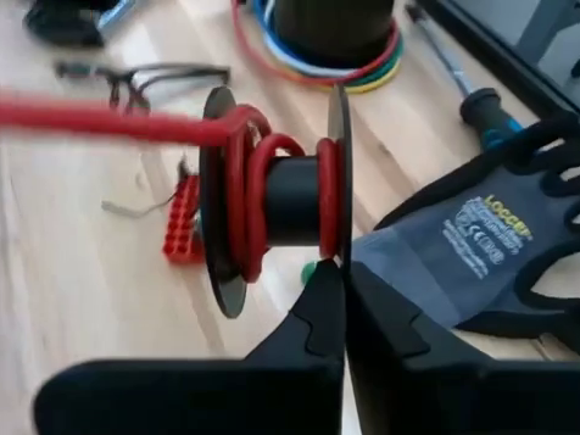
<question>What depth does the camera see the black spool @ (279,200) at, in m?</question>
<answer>0.108 meters</answer>
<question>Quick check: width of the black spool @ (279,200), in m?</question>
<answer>0.014 meters</answer>
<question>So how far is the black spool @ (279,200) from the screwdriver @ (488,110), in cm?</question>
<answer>25.2 centimeters</answer>
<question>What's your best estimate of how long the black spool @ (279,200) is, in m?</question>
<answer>0.025 meters</answer>
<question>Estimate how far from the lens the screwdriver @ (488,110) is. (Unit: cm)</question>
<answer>29.8 centimeters</answer>
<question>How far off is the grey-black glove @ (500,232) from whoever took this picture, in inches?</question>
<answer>9.5 inches</answer>
